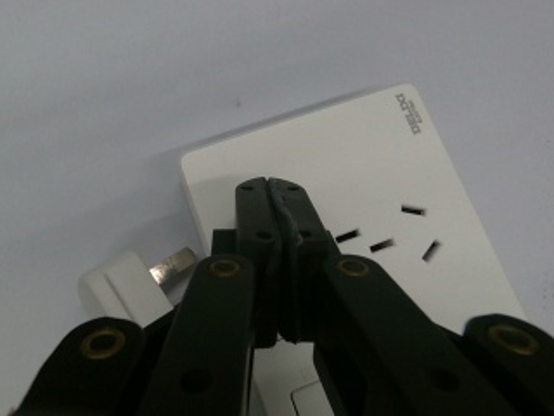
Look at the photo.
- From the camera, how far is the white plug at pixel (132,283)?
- roughly 9.9 cm
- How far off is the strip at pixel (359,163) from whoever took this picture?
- roughly 12.5 cm
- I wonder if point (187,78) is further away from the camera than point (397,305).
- yes
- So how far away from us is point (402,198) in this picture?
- roughly 12.4 cm
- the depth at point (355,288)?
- roughly 6.9 cm
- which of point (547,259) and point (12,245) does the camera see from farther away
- point (547,259)
